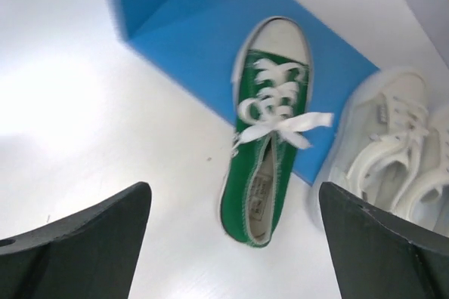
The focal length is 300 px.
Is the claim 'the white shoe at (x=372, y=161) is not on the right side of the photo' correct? no
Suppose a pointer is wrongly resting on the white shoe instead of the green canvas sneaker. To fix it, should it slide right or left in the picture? left
